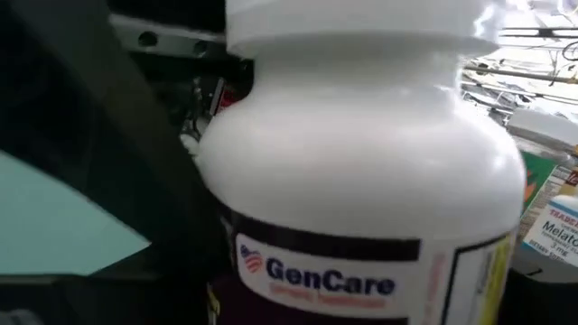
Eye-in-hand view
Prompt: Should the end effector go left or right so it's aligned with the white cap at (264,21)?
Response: left

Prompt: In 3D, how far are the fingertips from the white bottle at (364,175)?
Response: 6.1 cm

